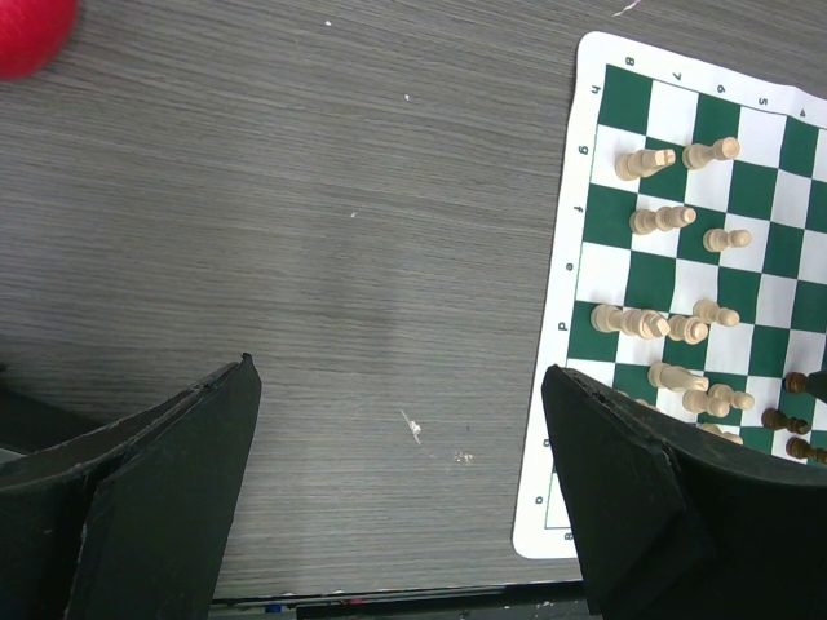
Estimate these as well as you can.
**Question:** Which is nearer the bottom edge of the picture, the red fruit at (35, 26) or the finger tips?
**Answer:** the finger tips

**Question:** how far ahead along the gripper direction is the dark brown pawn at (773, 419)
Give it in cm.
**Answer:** about 9.1 centimeters

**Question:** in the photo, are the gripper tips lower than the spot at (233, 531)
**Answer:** no

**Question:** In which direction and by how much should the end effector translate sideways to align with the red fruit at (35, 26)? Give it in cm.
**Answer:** 14.2 centimeters left

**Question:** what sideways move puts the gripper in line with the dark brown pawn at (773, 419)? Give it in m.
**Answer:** 0.266 meters right

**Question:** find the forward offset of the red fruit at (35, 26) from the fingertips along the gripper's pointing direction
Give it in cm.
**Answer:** about 12.9 centimeters

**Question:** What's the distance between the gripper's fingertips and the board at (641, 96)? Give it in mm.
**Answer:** about 276 millimeters

